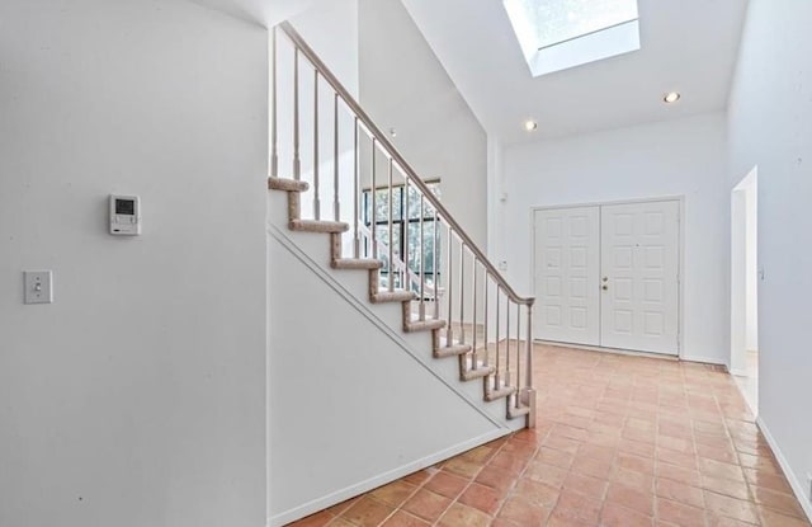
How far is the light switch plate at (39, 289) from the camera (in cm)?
141.8
